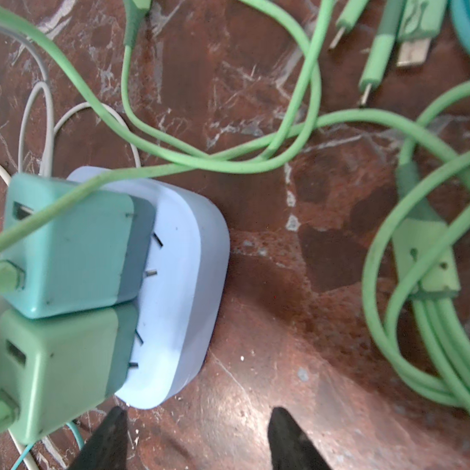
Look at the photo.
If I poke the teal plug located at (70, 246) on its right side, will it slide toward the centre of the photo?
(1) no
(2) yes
1
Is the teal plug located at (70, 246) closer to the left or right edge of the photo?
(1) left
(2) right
1
